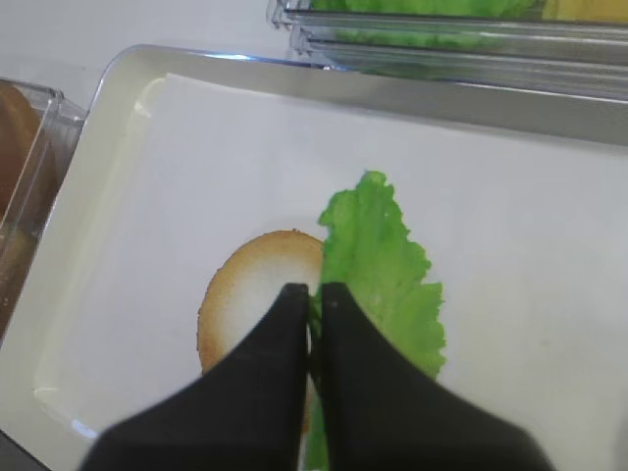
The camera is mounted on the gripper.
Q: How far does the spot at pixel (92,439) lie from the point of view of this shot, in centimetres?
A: 28.6 centimetres.
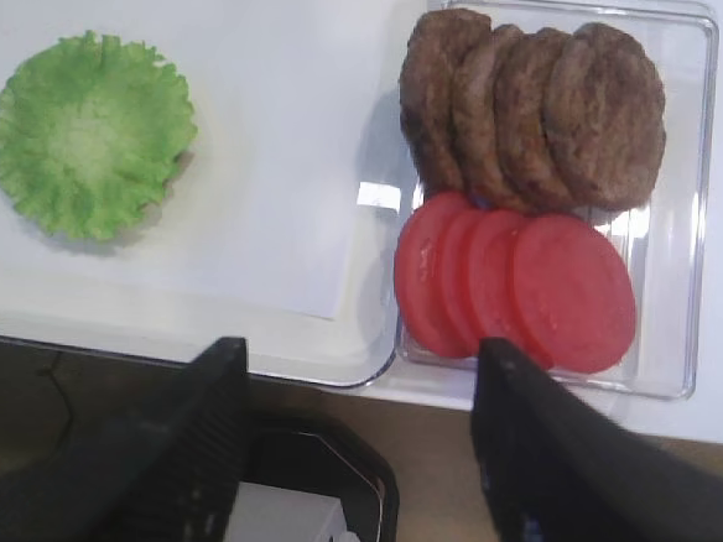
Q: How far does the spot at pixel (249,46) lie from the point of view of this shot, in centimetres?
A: 35.3 centimetres.
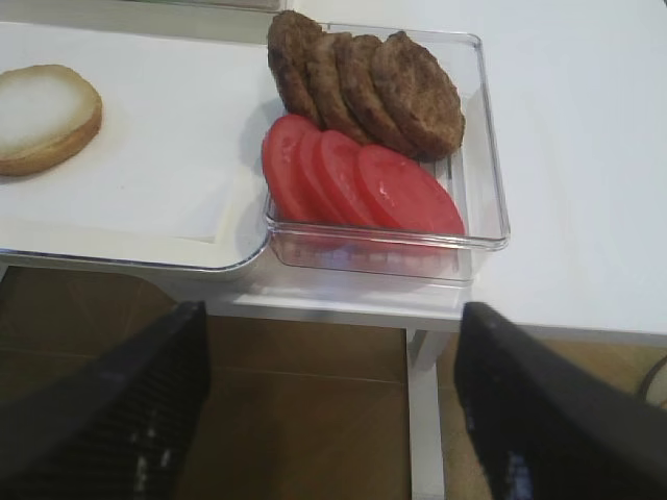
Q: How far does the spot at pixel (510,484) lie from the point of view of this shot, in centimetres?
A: 9.7 centimetres.
